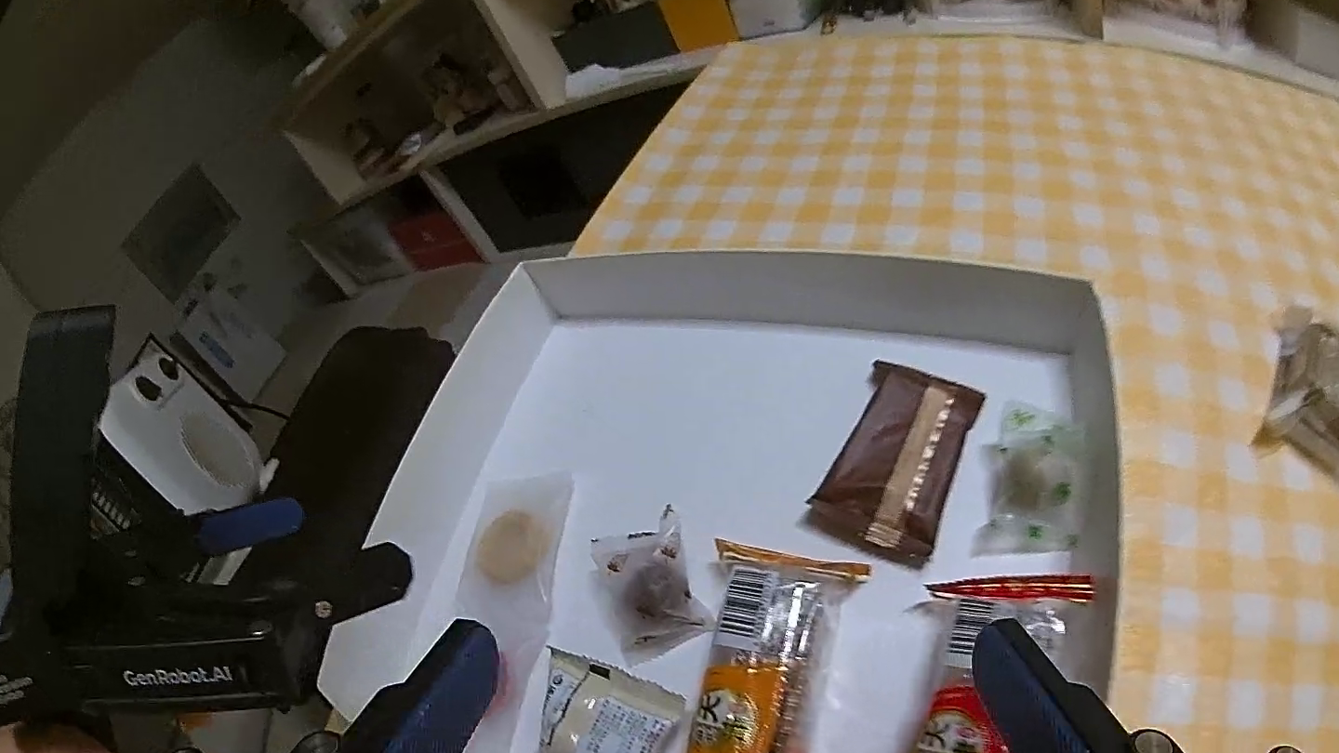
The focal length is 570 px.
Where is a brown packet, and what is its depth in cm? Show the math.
Location: (898, 463)
Endpoints: (844, 444), (952, 481)
Apparent size = sqrt((952 - 844)^2 + (481 - 444)^2) = 114 px
Physical size: about 4.9 cm
Depth = focal length * physical size / apparent size = 570 * 4.9 / 114 = 24.5 cm
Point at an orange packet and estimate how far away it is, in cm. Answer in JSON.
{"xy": [754, 723], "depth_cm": 17.9}
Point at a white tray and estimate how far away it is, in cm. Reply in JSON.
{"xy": [1089, 370], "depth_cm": 21.2}
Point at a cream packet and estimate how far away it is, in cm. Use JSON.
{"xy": [601, 737], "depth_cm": 19.7}
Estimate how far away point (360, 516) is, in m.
0.464
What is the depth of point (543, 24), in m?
0.605
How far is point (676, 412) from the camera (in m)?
0.291
